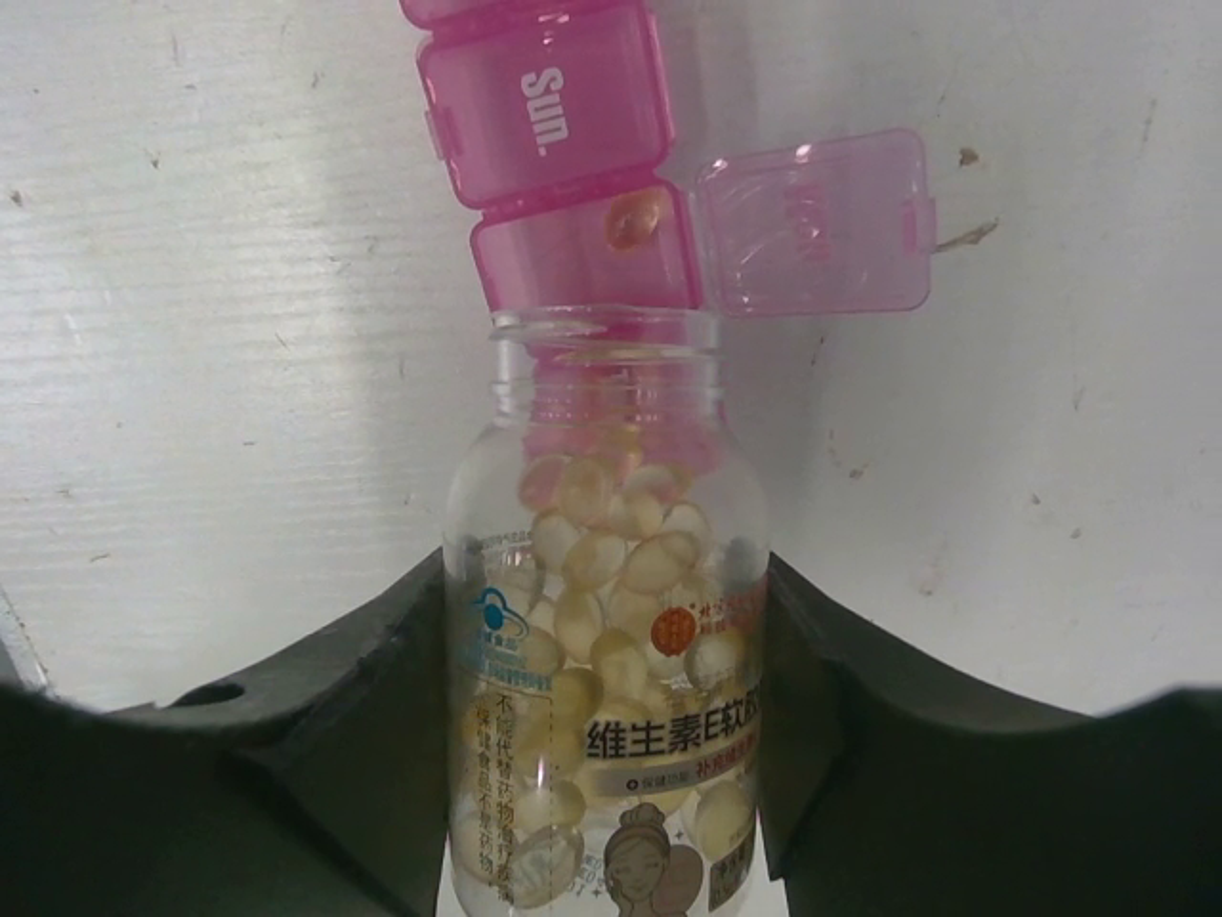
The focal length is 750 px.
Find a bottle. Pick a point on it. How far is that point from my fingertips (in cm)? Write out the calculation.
Where the fingertips would meet: pixel (606, 552), depth ~ 14.9 cm
Bottle: pixel (608, 520), depth ~ 9.7 cm
Ahead = object depth - fingertip depth = 9.7 - 14.9 = -5.2 cm
Right of the fingertips ~ 0.1 cm
Down from the fingertips ~ -1.0 cm
Distance = sqrt(ahead**2 + right**2 + down**2) = sqrt((-5.2)**2 + 0.1**2 + (-1.0)**2) = 5.3 cm
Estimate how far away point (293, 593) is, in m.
0.187
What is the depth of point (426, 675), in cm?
10.4
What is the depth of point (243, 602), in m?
0.188
